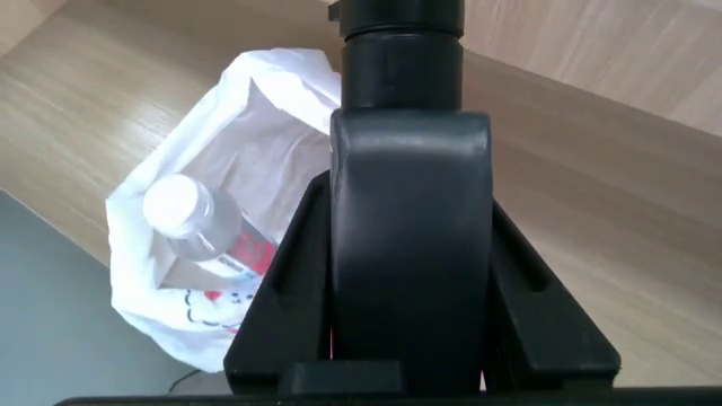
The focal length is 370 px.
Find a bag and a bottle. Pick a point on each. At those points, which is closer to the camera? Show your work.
Bag: at (246, 144), depth ≈ 46.3 cm
Bottle: at (192, 213), depth ≈ 24.4 cm
Comparison: 24.4 < 46.3
Closer to the camera: bottle
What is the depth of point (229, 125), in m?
0.453
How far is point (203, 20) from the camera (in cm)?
60.9
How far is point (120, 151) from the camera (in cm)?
50.2
